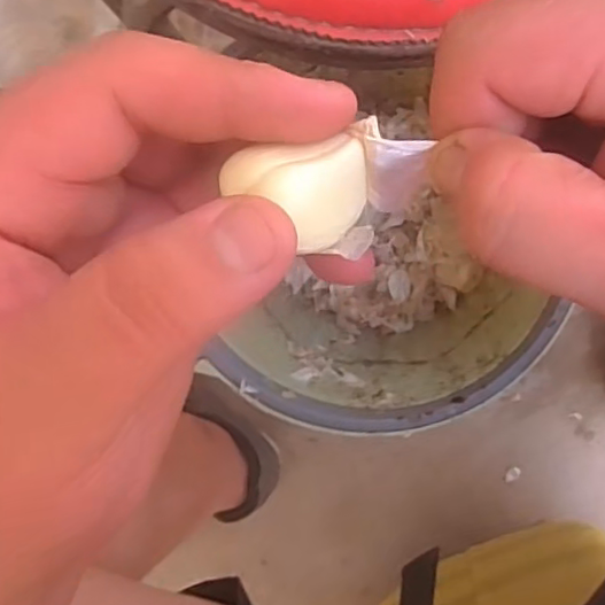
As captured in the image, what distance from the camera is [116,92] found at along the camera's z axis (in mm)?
136

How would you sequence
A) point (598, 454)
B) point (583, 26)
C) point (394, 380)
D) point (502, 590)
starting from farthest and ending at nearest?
point (598, 454) → point (502, 590) → point (394, 380) → point (583, 26)

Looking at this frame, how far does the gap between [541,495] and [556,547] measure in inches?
4.38

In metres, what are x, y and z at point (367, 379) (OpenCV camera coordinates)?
(0.049, 0.053, 0.504)

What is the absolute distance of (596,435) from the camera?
689mm

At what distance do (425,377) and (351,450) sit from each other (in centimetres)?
25.2

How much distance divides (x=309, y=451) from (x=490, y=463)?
184 mm

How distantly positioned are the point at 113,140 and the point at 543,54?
8.4 cm

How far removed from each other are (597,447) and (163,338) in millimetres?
669

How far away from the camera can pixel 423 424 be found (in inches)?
16.75

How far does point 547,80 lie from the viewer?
0.120 m

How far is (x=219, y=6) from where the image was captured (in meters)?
0.259

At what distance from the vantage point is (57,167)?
138 mm

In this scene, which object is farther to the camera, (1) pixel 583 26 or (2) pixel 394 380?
(2) pixel 394 380

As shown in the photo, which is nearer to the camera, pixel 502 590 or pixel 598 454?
pixel 502 590

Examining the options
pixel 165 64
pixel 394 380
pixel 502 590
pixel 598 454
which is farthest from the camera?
pixel 598 454

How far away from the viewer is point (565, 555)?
582 millimetres

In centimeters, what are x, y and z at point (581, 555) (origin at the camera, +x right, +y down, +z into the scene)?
(23.5, 21.1, 57.3)

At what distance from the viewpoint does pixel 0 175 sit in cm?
13.6

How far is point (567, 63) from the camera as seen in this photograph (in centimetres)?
11.7

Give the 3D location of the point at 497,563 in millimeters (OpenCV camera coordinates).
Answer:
(172, 224, 609)

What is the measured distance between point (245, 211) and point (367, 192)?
31 millimetres
